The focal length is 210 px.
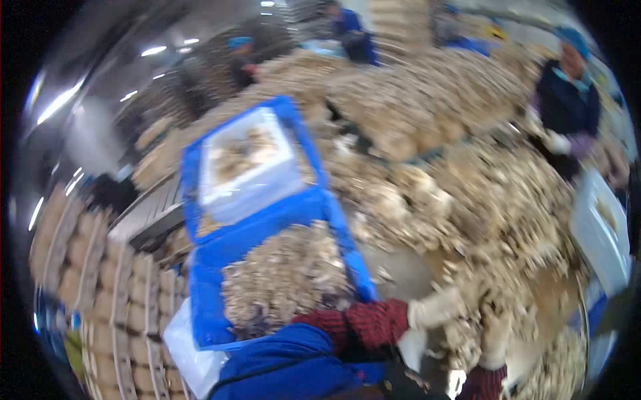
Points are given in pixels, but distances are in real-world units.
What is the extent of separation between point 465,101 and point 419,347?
0.82m

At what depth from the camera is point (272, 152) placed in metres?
0.60

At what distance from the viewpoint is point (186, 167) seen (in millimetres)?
930

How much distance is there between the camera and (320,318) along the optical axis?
1.096 feet

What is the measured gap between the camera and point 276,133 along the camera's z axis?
64.4 cm

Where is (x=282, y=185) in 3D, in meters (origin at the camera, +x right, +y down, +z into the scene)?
(-0.136, -0.071, 0.596)

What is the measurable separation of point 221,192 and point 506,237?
949 millimetres

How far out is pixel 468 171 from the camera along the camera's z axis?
629 millimetres

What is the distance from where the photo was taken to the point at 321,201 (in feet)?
2.18

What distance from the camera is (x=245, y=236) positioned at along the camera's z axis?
2.411 ft

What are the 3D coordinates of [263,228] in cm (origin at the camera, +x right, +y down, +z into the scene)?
(-24.8, 7.3, 74.7)

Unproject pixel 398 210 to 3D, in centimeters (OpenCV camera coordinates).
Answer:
(22.0, 0.3, 62.1)

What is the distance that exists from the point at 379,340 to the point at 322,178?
0.54m

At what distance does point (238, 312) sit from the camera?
2.164ft

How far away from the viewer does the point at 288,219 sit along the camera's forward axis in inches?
29.93

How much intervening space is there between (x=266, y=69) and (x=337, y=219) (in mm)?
1455

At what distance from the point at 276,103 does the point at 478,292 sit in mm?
916
